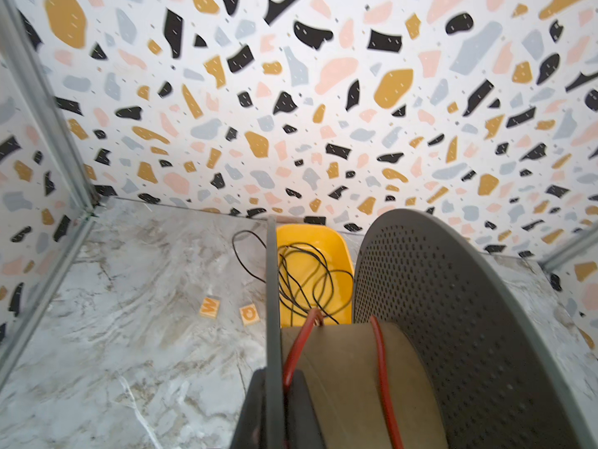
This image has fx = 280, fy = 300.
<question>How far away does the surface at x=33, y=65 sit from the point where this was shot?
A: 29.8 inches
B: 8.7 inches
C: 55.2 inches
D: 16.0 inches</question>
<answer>D</answer>
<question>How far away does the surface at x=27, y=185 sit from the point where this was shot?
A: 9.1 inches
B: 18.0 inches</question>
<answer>B</answer>
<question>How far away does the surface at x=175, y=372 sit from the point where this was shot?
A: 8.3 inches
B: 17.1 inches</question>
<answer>B</answer>
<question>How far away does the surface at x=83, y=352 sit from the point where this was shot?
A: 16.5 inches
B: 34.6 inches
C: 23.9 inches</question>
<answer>A</answer>
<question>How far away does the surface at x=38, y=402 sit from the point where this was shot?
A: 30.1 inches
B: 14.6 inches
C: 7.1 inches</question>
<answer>B</answer>
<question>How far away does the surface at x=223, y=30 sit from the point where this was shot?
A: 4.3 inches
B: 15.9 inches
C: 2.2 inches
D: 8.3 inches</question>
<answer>B</answer>
